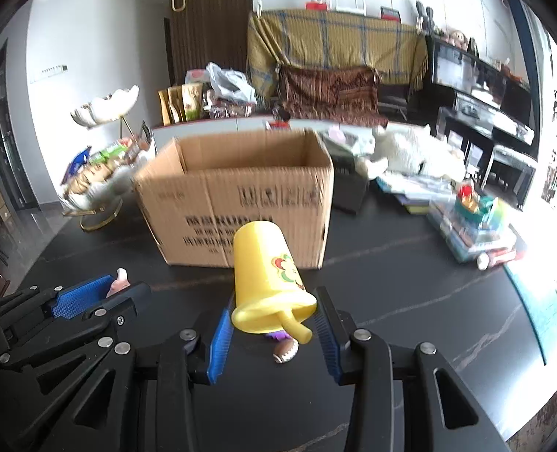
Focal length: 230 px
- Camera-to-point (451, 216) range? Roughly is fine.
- 33 cm
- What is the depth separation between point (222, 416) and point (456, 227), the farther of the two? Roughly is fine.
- 15 cm
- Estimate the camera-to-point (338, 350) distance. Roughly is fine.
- 7 cm
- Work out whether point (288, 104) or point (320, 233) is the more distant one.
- point (288, 104)
